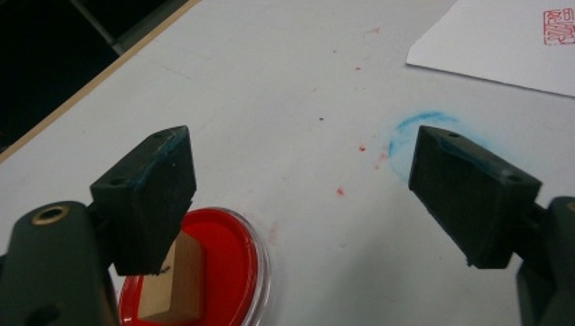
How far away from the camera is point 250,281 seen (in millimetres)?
130

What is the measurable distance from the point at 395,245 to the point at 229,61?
22.3 cm

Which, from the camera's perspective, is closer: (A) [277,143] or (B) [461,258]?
(B) [461,258]

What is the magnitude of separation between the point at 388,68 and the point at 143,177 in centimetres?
17.2

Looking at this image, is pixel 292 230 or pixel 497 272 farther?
pixel 292 230

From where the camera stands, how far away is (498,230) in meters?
0.071

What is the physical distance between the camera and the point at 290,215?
0.157 metres

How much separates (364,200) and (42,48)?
1763 millimetres

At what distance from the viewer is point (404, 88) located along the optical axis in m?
0.179

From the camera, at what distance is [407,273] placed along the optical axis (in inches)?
4.76

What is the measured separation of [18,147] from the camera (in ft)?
1.309

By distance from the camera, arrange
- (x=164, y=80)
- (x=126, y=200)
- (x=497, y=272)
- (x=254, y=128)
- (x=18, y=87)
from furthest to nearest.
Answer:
(x=18, y=87)
(x=164, y=80)
(x=254, y=128)
(x=497, y=272)
(x=126, y=200)

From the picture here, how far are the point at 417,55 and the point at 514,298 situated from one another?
14.7 cm

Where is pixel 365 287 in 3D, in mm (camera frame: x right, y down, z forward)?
(34, 53, 124)

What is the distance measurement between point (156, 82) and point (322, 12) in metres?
0.183

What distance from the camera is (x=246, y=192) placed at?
0.178 m

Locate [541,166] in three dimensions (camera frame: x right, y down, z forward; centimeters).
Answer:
(11.0, 0.2, 12.6)

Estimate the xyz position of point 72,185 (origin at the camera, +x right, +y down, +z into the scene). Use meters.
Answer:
(-0.186, 0.020, 0.254)

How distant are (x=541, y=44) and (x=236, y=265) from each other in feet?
0.658

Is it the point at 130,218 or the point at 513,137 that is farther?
the point at 513,137

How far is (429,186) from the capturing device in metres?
0.098

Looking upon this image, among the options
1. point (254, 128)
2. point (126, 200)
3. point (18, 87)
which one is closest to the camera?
point (126, 200)

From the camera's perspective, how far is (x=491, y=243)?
0.239 ft
